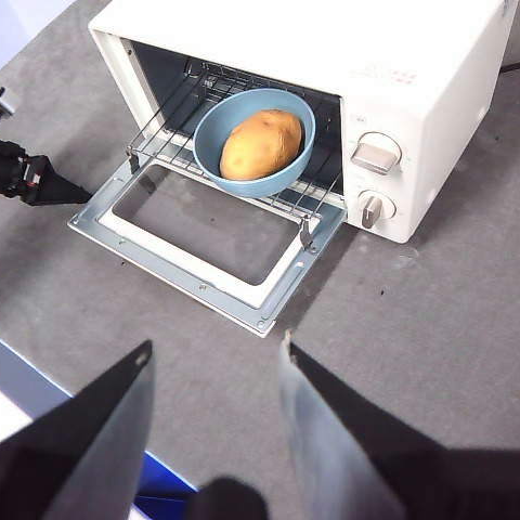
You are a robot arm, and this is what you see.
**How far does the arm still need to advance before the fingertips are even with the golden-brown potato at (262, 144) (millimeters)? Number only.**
354

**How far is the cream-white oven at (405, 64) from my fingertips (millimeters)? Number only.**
324

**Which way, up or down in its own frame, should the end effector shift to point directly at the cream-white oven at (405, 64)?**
up

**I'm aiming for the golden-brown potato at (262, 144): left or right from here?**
right

